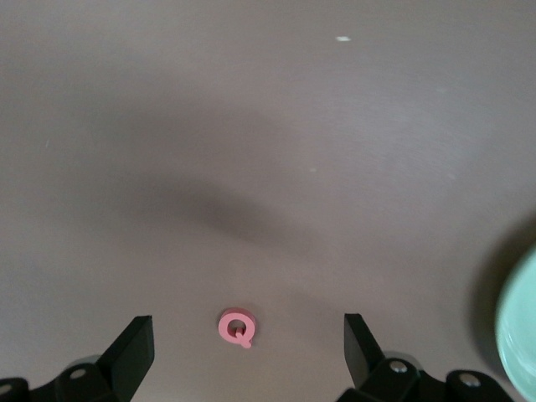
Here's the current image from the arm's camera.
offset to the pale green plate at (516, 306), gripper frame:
right: 8.7 inches, down: 1.6 inches and forward: 4.1 inches
